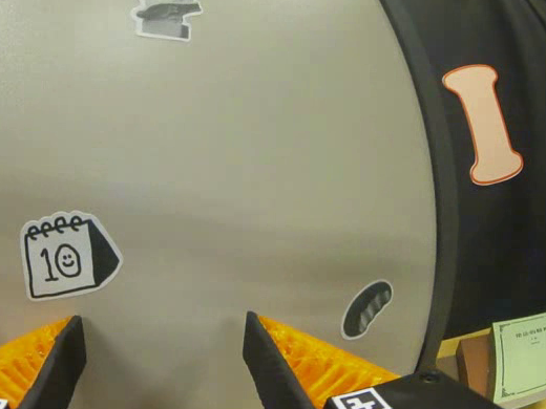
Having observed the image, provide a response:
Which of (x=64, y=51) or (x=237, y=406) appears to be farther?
(x=237, y=406)

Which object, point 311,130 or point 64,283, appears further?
point 311,130

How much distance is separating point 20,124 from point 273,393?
158mm

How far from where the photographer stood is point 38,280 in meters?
0.111

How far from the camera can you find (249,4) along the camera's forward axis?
6.03 inches

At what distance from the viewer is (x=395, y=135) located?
20.1cm

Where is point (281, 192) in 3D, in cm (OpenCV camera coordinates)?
(0.4, -0.6, 16.0)

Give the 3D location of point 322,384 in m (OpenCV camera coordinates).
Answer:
(0.021, 0.065, 0.094)

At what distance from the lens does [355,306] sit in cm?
18.7

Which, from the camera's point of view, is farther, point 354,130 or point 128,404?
point 354,130

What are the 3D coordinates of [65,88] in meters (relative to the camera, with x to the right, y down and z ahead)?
(-0.086, -0.057, 0.115)

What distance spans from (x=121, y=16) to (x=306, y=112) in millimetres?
108

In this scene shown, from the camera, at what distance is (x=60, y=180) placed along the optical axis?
116mm

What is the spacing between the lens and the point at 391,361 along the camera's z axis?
0.709 feet

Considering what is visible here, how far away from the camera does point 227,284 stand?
149mm

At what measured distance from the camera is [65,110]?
0.115m

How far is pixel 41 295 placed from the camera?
112mm

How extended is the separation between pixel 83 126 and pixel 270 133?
8.6 cm

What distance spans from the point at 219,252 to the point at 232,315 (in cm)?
3.6

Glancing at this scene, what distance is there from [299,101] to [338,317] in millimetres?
134

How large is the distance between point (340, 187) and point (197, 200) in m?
0.078
